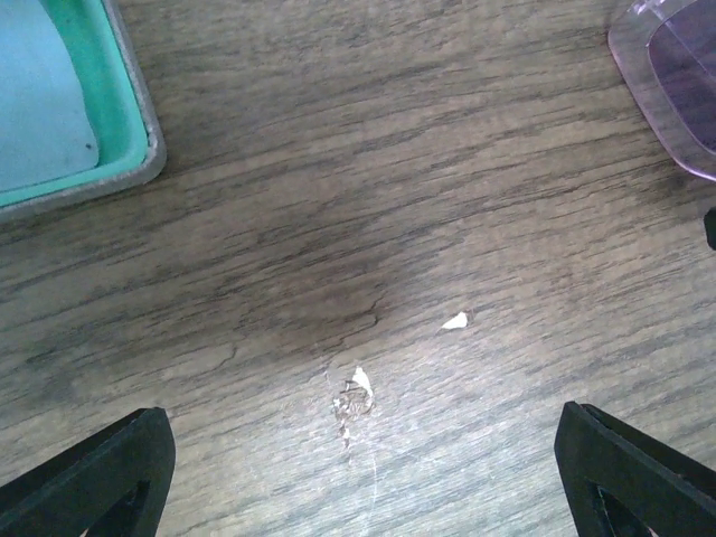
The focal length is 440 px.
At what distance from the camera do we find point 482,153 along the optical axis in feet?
0.475

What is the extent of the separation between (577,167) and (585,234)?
0.024 metres

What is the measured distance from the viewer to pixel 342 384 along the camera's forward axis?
14.0cm

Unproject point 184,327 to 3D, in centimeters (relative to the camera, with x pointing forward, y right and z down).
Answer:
(13.0, -5.3, 1.6)

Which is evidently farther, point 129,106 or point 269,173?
point 269,173

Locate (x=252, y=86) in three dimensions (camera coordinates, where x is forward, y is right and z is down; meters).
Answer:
(0.130, -0.033, -0.055)

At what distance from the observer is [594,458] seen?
0.080 m

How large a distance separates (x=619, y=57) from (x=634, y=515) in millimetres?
148

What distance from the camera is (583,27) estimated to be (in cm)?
14.9

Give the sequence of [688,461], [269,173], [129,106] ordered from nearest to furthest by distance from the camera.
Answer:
1. [688,461]
2. [129,106]
3. [269,173]

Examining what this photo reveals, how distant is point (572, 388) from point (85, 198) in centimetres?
16.7

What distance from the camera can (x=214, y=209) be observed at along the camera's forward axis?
13.0 cm

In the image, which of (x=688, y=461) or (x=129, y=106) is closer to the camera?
(x=688, y=461)

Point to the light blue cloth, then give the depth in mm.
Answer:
(39,101), 117 mm

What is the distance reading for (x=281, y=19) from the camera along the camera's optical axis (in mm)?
131

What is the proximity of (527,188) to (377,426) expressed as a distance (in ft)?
0.309

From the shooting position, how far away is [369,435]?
0.468ft

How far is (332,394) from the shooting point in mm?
140
